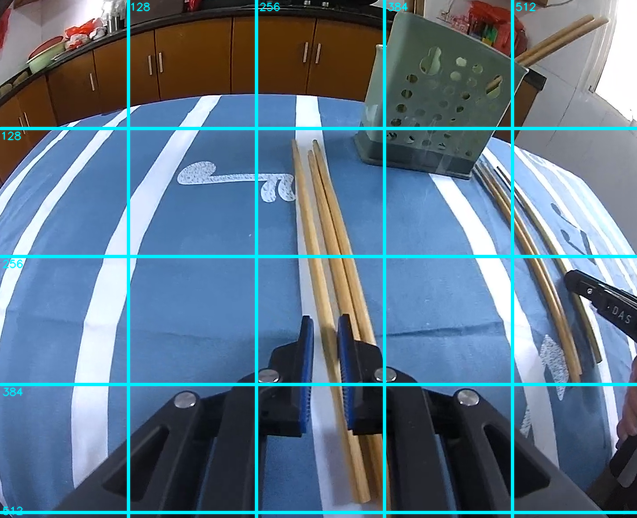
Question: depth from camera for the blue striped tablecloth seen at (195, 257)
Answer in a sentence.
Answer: The blue striped tablecloth seen at (195, 257) has a depth from the camera of 15.2 cm.

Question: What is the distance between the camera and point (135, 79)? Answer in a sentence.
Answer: Relative to the camera, point (135, 79) sits at a depth of 89.6 cm.

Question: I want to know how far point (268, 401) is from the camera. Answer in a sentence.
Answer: The camera sees point (268, 401) at a depth of 7.0 cm.

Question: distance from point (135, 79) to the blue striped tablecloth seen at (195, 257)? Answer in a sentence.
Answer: The estimated distance from the blue striped tablecloth seen at (195, 257) to point (135, 79) is 144.8 cm.

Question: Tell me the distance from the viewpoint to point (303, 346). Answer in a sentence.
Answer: The distance from the camera to point (303, 346) is 9.7 cm.

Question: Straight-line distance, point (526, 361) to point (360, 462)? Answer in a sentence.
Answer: As the crow flies, point (526, 361) to point (360, 462) is 13.0 cm.

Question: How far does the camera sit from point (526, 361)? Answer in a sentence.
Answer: From the look of it, point (526, 361) is 13.3 cm from the camera.

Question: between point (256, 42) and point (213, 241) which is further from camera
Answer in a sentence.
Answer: Between point (256, 42) and point (213, 241), the more distant from the lens is point (256, 42).

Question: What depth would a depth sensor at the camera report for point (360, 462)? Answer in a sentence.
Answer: The picture puts point (360, 462) at a depth of 9.4 cm.

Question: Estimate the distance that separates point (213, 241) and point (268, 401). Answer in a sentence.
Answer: The direct distance between point (213, 241) and point (268, 401) works out to 11.7 cm.

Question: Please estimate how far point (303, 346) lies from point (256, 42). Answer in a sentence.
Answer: Point (303, 346) and point (256, 42) sit about 135.5 cm from each other.

